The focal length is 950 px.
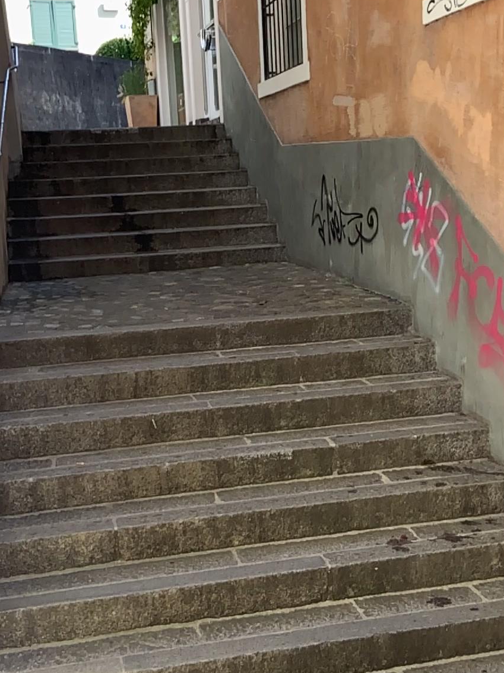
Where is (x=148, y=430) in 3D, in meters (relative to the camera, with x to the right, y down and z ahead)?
(-0.52, 0.47, 4.73)

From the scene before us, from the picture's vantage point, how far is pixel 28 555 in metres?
4.10

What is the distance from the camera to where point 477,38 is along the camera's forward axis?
4591 mm

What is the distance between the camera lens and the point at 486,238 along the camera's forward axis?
4.67 metres

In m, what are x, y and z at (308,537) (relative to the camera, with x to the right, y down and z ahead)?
(0.25, 0.89, 4.25)

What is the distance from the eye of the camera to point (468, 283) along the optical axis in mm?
4908

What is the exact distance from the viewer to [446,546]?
166 inches

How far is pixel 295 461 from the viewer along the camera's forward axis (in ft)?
15.2

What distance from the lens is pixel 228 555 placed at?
4143 millimetres

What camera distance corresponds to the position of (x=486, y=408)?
15.9 feet

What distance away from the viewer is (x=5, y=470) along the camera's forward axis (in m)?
4.44
